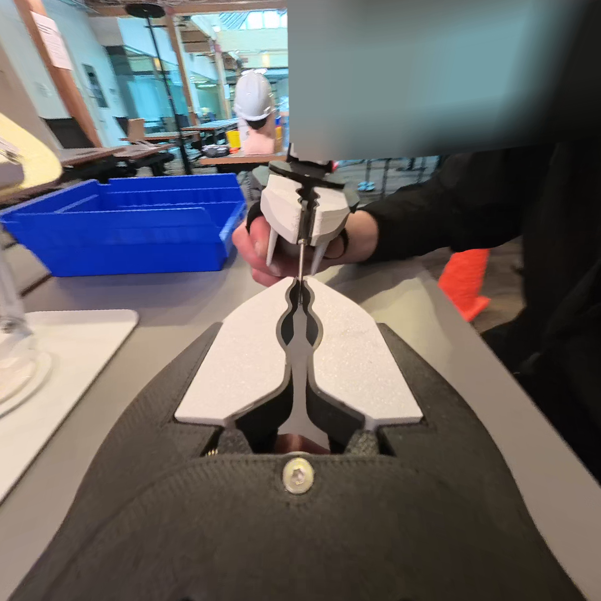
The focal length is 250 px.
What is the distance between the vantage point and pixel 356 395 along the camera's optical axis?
0.069 meters

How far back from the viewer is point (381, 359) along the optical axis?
3.14 inches

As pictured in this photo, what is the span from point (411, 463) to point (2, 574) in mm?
238

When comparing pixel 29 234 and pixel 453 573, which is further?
pixel 29 234

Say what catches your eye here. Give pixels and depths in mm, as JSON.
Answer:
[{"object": "grey desk", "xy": [182, 292], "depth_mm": 353}, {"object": "white mat", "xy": [81, 341], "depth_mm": 277}, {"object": "orange cone", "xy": [463, 283], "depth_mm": 1386}, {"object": "blue bin", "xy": [130, 227], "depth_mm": 340}]

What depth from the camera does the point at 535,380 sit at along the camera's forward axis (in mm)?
262

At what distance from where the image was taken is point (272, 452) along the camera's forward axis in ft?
0.598

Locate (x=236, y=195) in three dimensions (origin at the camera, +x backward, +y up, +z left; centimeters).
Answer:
(-50.9, 21.3, 13.0)

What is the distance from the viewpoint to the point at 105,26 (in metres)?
4.866

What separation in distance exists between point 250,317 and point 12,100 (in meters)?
6.585

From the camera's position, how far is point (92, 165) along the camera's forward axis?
2157 millimetres

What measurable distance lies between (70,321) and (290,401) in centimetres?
36.1

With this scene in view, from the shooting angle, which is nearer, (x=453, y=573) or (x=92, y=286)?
(x=453, y=573)

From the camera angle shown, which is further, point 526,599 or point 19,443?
point 19,443

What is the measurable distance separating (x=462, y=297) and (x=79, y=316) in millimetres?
1623

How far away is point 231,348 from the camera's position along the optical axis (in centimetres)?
8.3

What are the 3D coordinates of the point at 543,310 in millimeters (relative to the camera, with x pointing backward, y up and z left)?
(-261, -11, -252)

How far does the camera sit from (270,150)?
1.572 meters
